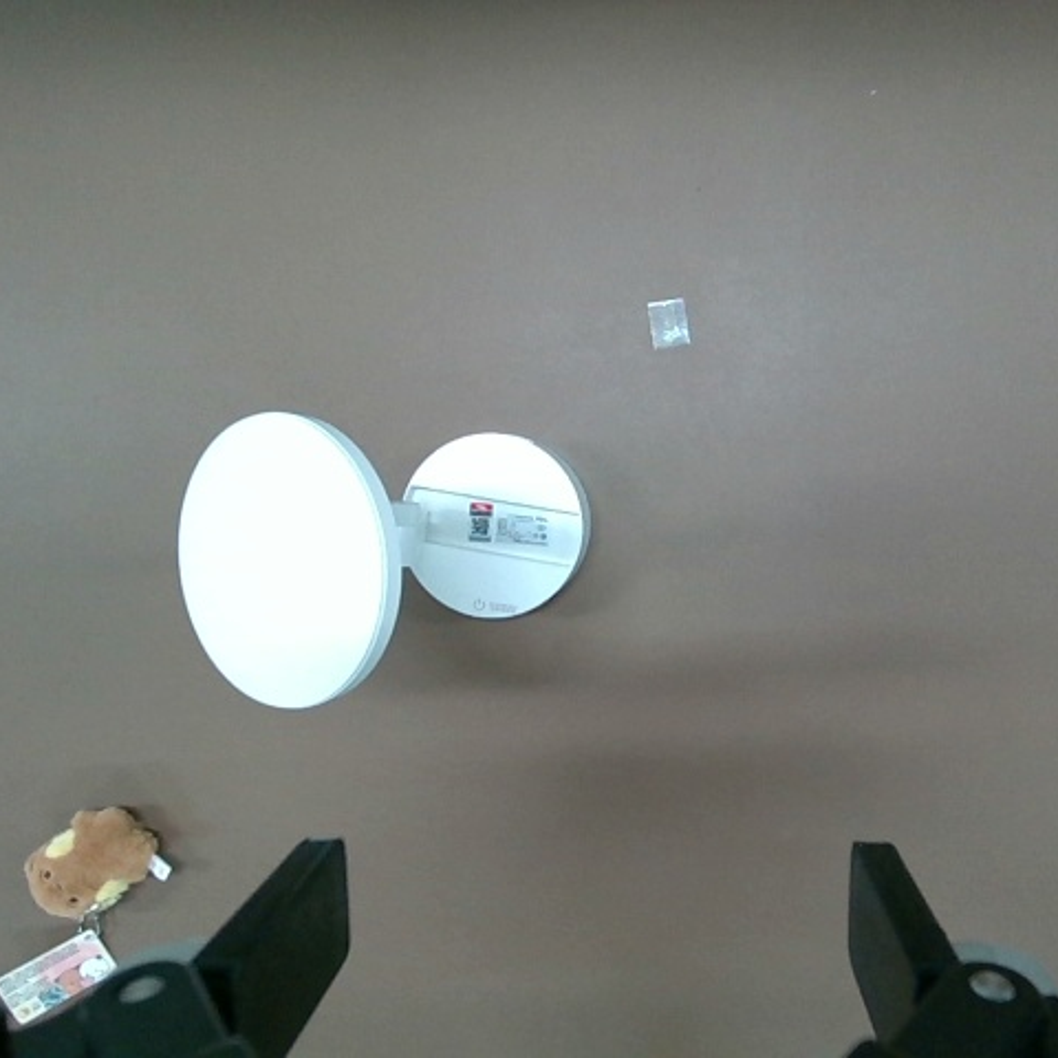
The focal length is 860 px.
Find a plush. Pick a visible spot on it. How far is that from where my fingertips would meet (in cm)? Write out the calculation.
Where the fingertips would meet: at (601, 861), depth ≈ 16.4 cm
Plush: at (91, 860), depth ≈ 57.7 cm
Forward = object depth - fingertip depth = 57.7 - 16.4 = 41.3 cm
Right of the fingertips ≈ -37.4 cm
Down from the fingertips ≈ 15.7 cm
Straight-line distance = sqrt(forward^2 + right^2 + down^2) = sqrt(41.3^2 + (-37.4)^2 + 15.7^2) = 57.9 cm
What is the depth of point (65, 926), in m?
0.611
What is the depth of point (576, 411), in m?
0.563
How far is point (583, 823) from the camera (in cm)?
58.5
